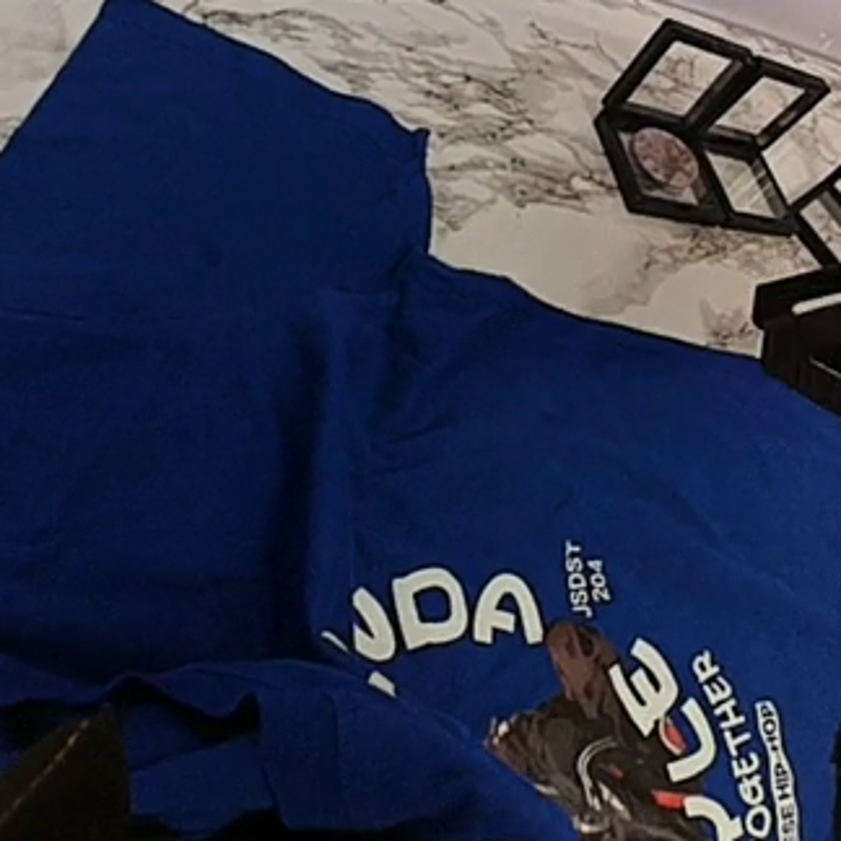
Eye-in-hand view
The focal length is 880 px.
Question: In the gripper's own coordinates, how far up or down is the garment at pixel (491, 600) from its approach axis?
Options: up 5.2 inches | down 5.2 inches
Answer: down 5.2 inches

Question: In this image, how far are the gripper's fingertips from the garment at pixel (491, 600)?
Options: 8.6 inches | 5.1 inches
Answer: 8.6 inches

